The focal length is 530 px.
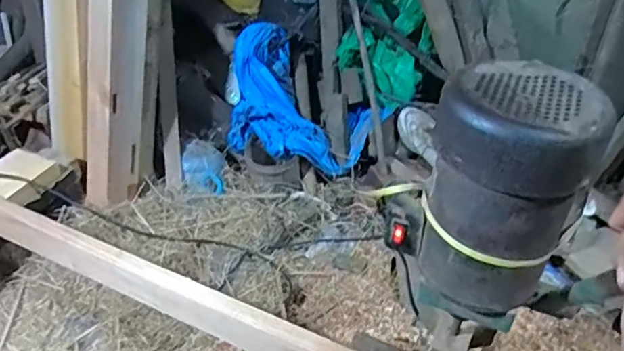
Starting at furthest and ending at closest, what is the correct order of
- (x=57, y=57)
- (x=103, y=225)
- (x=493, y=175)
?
(x=57, y=57) > (x=103, y=225) > (x=493, y=175)

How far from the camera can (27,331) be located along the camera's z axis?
1047 millimetres

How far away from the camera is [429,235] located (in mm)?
507

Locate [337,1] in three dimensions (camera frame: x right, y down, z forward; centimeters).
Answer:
(6.8, -47.0, 141.7)

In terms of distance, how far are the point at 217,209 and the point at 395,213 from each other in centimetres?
81.3

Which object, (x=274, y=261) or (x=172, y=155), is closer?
(x=274, y=261)

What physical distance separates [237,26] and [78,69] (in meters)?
0.45

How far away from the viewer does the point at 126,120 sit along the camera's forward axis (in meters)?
1.29

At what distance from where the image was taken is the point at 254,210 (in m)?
1.26

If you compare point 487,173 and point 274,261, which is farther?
point 274,261

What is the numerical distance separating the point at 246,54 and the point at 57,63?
1.556 ft

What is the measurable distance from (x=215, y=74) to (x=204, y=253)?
2.186 feet

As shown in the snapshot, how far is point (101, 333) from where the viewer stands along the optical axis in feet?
3.35

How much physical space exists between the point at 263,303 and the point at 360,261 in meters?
0.25

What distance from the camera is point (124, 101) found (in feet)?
4.14

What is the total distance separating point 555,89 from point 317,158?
98.1 cm

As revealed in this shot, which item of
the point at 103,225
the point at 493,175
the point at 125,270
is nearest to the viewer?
the point at 493,175

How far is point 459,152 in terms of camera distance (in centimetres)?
42.0

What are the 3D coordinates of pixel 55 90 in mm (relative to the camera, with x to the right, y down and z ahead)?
(-668, -221, 1366)

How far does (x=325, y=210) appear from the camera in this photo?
1361 mm

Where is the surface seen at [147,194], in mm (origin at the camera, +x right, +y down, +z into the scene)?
(-419, 48, 1342)

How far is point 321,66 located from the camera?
4.825ft
